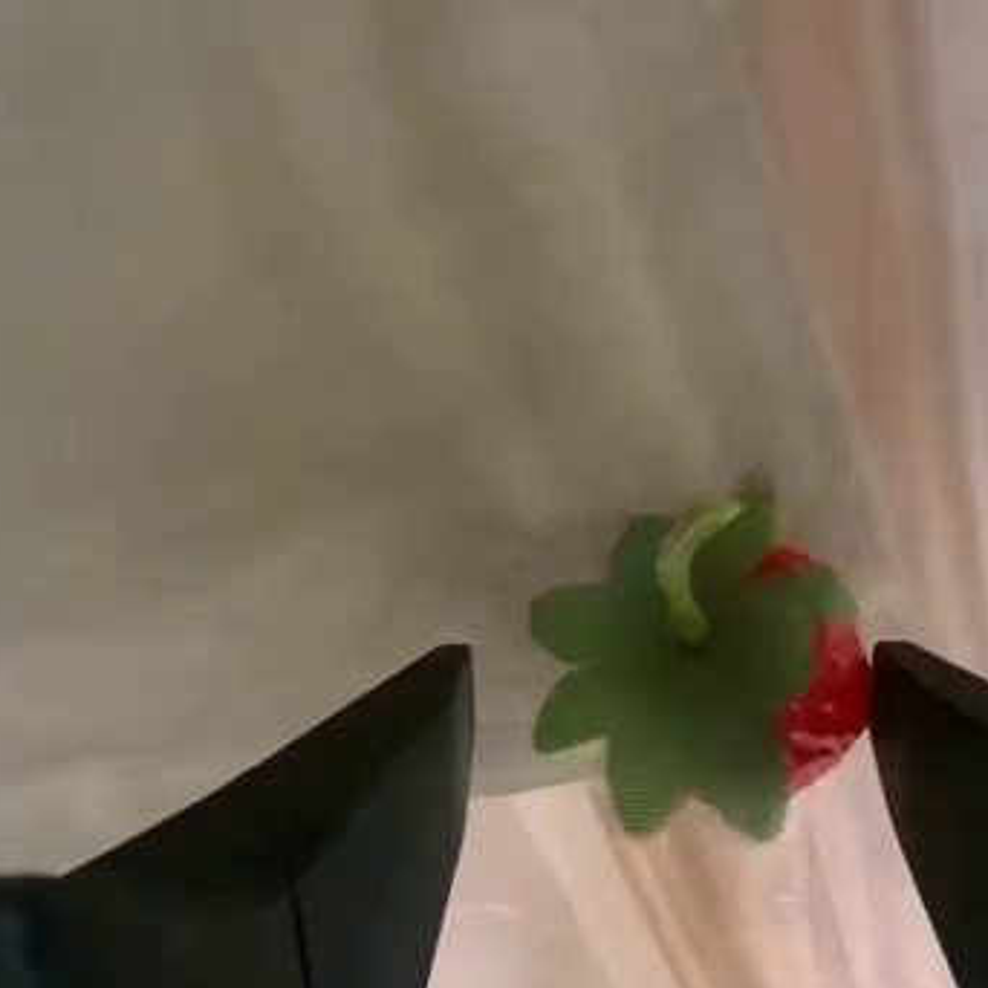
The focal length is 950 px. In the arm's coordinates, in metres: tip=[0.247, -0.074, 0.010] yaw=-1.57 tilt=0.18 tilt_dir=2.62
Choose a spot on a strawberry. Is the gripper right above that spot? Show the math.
Strawberry: at (709, 671)
Where the gripper would land: (681, 682)
Offset right in the picture ≈ 0.003 m
Offset up in the picture ≈ 0.003 m
Picture right, in the arm's axes = (cos(yaw), sin(yaw)) = (cos(-1.57), sin(-1.57)) = (0.001, -1.000)
Picture up, in the arm's axes = (-sin(yaw), cos(yaw)) = (1.000, 0.001)
Move = offset right · picture right + offset up · picture up = 0.003 · (0.001, -1.000) + 0.003 · (1.000, 0.001) = (0.003, -0.003) m
Goal = tip + move = (0.247, -0.074) + (0.003, -0.003) = (0.250, -0.077) m
Distance to move = √(0.003² + (-0.003)²) = 0.004 m
Lined up (within 0.02 m)? 0.004 < 0.02, so yes
